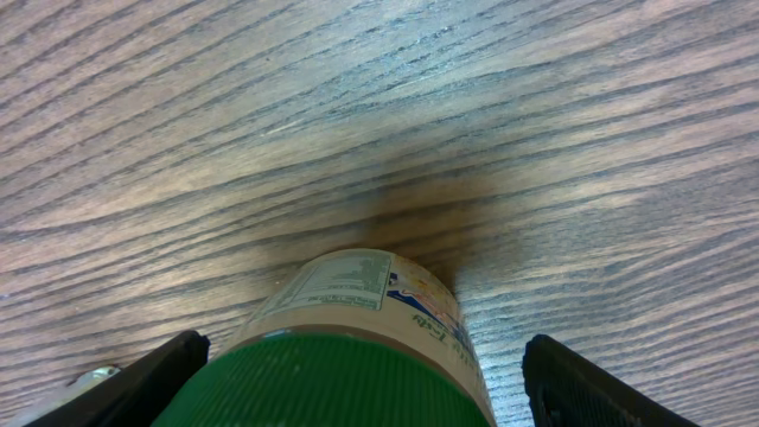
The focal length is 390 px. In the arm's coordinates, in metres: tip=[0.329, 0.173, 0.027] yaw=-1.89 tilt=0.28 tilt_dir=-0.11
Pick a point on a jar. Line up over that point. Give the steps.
Jar: pixel (344, 291)
Where the gripper would land: (382, 299)
Error right in the image ≈ -0.006 m
Error up in the image ≈ 0.018 m
Image right, in the arm's axes = (cos(yaw), sin(yaw)) = (cos(-1.89), sin(-1.89)) = (-0.314, -0.949)
Image up, in the arm's axes = (-sin(yaw), cos(yaw)) = (0.949, -0.314)
Move = error right × image right + error up × image up = -0.006 × (-0.314, -0.949) + 0.018 × (0.949, -0.314) = (0.019, 0.000) m
Goal = tip + move = (0.329, 0.173) + (0.019, 0.000) = (0.348, 0.173) m
Length of the move = √(0.019² + 0.000²) = 0.019 m
Lined up already (within 0.02 m)? 0.019 < 0.02, so yes
